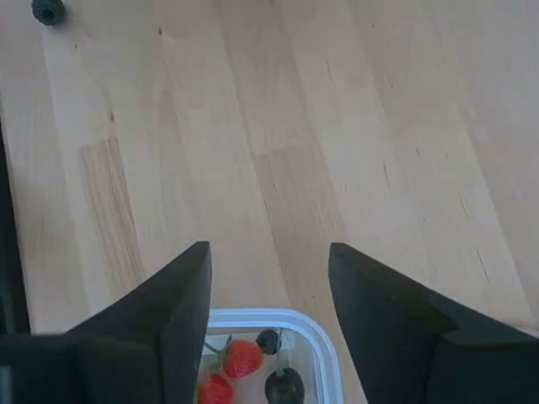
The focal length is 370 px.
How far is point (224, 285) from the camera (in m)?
0.25
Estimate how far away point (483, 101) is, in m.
0.23
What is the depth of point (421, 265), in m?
0.23
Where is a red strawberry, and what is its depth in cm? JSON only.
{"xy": [244, 354], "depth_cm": 22.9}
